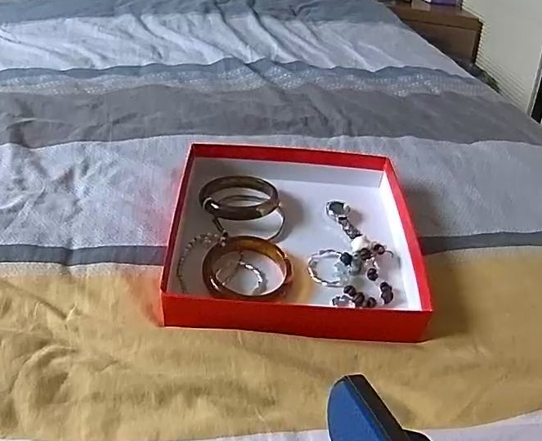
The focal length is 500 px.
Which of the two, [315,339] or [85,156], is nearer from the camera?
[315,339]

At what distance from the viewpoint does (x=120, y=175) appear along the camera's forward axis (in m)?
0.507

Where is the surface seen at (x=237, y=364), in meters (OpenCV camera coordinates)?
(-0.021, 0.098, 0.337)

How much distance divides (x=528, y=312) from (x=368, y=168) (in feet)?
0.711

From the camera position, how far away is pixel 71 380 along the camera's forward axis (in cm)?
31.1

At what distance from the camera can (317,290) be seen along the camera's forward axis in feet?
1.354

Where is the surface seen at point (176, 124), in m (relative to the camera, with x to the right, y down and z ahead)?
(-0.112, -0.117, 0.597)

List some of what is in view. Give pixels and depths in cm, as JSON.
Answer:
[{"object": "tray", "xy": [294, 318], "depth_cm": 35.5}, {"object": "bedcover", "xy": [57, 142], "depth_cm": 55.1}]

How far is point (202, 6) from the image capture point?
1092 millimetres

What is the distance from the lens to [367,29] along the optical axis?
3.492ft

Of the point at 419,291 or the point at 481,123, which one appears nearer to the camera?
the point at 419,291

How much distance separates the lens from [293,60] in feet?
2.681

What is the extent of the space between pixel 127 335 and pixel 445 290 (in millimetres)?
266

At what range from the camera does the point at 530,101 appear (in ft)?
5.022

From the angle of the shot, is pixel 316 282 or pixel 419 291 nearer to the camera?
pixel 419 291

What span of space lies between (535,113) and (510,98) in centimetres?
13.3

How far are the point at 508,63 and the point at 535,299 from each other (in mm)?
1513

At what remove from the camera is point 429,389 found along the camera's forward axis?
33.7cm
